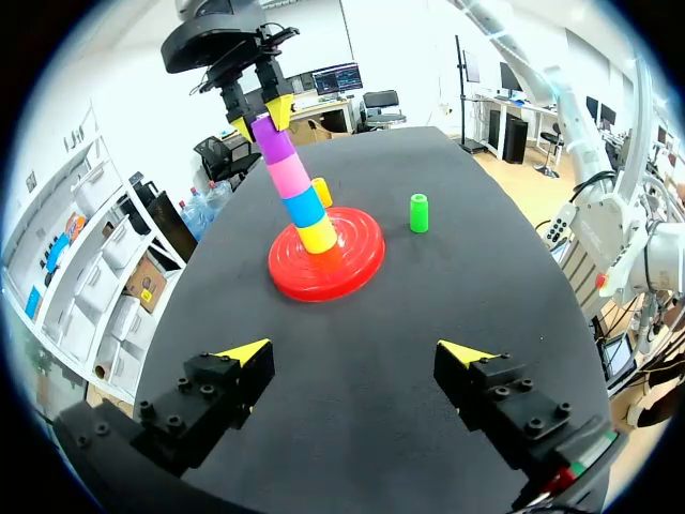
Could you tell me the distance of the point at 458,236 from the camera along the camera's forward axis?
305 millimetres

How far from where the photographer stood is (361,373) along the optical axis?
20.2 cm

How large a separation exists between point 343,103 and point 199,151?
164.5 cm

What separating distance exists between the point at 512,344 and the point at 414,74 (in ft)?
10.959

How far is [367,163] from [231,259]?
384 millimetres

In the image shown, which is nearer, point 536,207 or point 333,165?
point 333,165

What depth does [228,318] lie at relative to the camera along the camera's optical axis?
277 millimetres

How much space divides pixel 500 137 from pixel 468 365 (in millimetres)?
2880

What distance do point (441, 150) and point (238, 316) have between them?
605 mm

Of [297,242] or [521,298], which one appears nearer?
[521,298]

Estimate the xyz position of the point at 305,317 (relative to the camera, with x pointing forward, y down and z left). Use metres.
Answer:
(0.259, 0.066, 0.056)

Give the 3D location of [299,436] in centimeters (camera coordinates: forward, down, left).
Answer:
(16.2, 16.5, 5.1)

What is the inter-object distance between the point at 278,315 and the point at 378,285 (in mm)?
130

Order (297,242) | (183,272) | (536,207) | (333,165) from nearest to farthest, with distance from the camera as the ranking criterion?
1. (297,242)
2. (183,272)
3. (333,165)
4. (536,207)

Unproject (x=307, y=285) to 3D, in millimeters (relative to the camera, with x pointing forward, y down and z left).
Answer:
(268, 28, 55)

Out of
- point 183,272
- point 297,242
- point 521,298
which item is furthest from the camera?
point 183,272

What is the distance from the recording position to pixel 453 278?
256 mm

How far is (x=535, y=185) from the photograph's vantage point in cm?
165.2

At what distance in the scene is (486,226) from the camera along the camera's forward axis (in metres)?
0.308

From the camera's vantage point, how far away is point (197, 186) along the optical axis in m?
2.016

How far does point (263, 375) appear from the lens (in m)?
0.091

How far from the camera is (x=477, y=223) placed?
0.316 meters

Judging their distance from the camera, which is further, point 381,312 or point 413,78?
point 413,78
